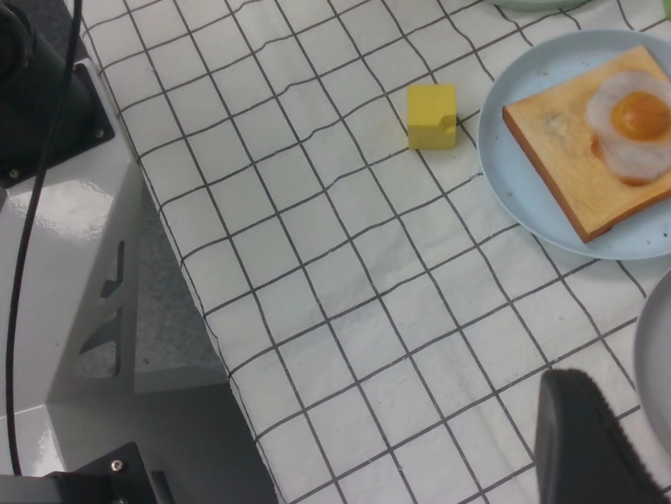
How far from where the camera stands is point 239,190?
1.631ft

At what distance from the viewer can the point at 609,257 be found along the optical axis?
410 mm

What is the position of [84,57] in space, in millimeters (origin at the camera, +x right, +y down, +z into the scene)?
(-218, -170, 578)

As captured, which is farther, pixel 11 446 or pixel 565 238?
pixel 11 446

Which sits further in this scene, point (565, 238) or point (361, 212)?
point (361, 212)

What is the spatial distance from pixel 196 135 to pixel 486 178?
235 mm

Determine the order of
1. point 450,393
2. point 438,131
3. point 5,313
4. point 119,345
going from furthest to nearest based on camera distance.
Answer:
point 119,345, point 5,313, point 438,131, point 450,393

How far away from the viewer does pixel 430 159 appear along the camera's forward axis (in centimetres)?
48.1

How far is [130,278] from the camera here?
1.900ft

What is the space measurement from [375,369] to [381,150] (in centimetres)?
16.9

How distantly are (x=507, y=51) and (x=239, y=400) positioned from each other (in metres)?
0.338

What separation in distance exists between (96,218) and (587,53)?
407 millimetres

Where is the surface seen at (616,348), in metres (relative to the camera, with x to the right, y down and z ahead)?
(0.184, 0.063, 0.405)

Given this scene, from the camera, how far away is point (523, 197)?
455mm

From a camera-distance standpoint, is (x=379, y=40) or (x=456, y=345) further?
(x=379, y=40)

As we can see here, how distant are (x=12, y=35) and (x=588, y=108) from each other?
0.390 meters

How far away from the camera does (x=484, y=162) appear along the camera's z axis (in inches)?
17.87

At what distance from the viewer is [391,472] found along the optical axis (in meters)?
0.400

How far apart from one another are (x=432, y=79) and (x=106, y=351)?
1.319 feet

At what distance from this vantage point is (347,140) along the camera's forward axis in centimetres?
49.7

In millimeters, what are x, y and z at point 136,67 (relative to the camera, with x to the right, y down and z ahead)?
(-168, -156, 558)

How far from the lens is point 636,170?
1.394 feet

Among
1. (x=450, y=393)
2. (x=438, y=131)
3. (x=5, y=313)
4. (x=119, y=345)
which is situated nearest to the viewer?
(x=450, y=393)
